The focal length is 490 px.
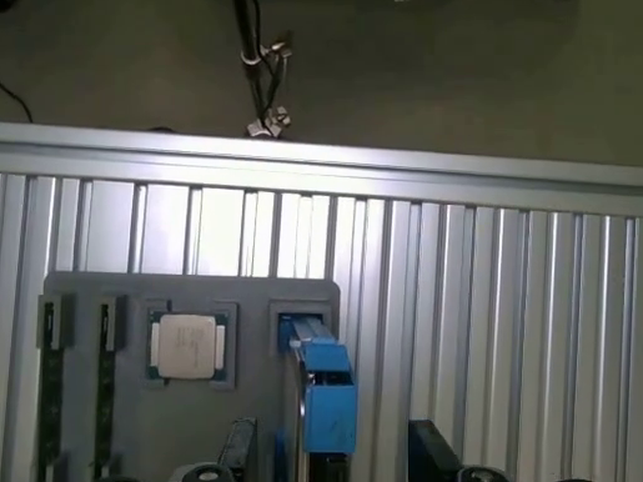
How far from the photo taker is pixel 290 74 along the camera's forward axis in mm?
1198

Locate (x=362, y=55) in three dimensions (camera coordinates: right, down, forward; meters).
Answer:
(0.101, -0.458, 1.218)

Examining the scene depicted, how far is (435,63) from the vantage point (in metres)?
1.235

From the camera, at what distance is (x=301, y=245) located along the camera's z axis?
0.352 meters

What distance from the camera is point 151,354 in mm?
320

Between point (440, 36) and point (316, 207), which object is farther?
point (440, 36)

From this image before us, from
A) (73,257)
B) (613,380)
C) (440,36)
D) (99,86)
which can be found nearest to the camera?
(73,257)

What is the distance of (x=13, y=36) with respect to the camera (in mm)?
1138

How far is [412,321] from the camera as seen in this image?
0.355 meters

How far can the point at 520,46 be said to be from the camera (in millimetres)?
1262

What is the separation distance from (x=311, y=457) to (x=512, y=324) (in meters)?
0.224

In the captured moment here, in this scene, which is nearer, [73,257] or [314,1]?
[73,257]

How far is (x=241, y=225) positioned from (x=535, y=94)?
1.141 m

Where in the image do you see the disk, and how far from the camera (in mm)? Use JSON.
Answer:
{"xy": [327, 403], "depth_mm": 189}

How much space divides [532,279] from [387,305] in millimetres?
108

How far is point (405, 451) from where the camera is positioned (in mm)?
350

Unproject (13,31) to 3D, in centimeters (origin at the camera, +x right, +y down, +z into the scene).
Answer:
(-74.7, -50.8, 113.9)

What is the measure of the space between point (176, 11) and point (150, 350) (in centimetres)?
109.4
